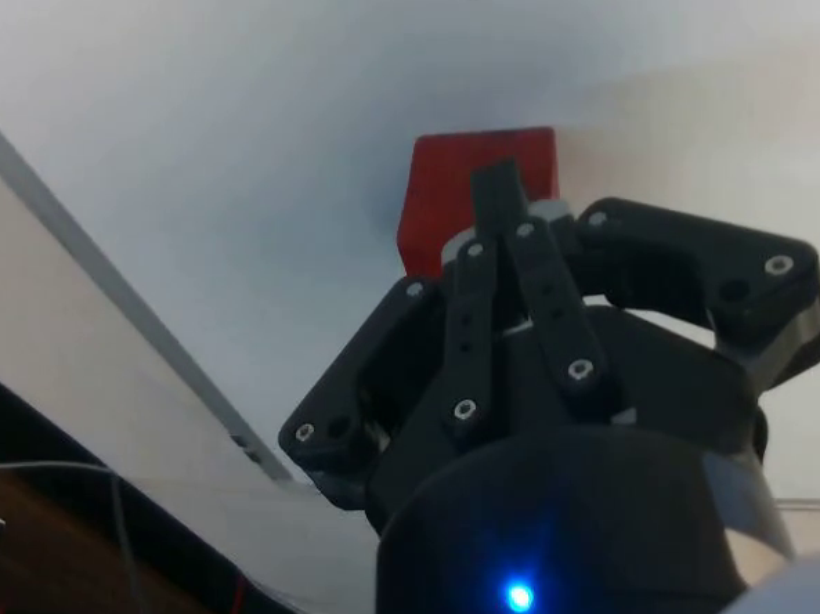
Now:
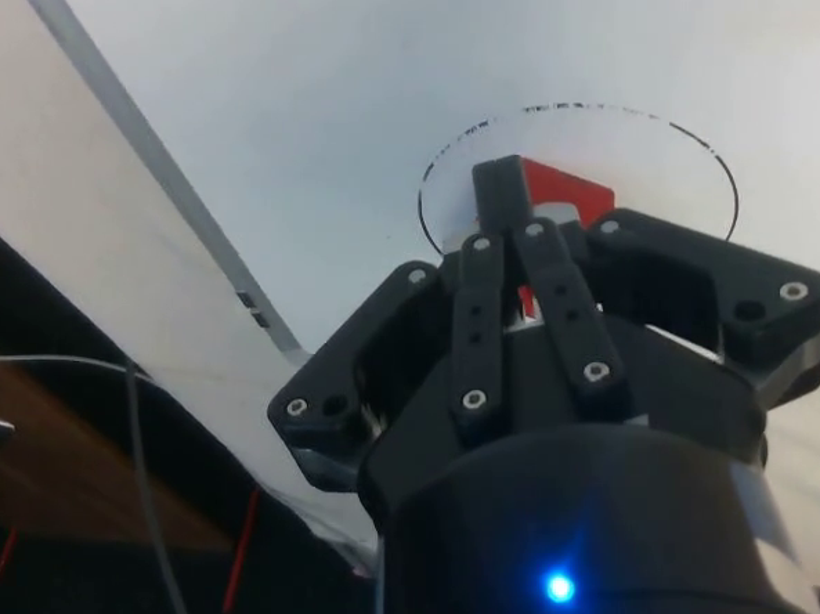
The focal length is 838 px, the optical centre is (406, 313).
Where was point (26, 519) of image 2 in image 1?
[15, 599]
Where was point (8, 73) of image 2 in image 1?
[11, 265]
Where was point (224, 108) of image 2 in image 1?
[218, 299]
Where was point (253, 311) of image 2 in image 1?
[246, 450]
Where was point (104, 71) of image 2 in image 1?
[104, 268]
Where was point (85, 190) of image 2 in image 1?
[82, 351]
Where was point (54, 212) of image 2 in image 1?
[51, 366]
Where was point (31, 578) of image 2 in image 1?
out of view
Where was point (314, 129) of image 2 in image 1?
[303, 317]
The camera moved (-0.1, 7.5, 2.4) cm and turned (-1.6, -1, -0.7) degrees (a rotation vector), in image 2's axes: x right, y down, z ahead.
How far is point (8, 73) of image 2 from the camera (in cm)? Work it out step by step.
Same point in image 1: (11, 265)
Lens distortion: small
Corrected for the turn = (11, 265) rotated by (1.6, 1, 0.7) degrees = (29, 237)
Parallax in y = 237 − 73 = 164 px
Pixels from centre = 237 − 313 = -76 px
Depth = (focal length × move down − pixels from centre × move ahead) / parallax = (838 × 7.5 − (-76) × 2.4) / 164 = (6285 − (-182.4)) / 164 = 6467.4 / 164 = 39.4 cm
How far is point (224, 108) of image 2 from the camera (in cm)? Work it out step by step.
Same point in image 1: (218, 299)
Lens distortion: small
Corrected for the turn = (218, 299) rotated by (1.6, 1, 0.7) degrees = (233, 273)
Parallax in y = 273 − 108 = 165 px
Pixels from centre = 273 − 313 = -40 px
Depth = (focal length × move down − pixels from centre × move ahead) / parallax = (838 × 7.5 − (-40) × 2.4) / 165 = (6285 − (-96)) / 165 = 6381 / 165 = 38.7 cm
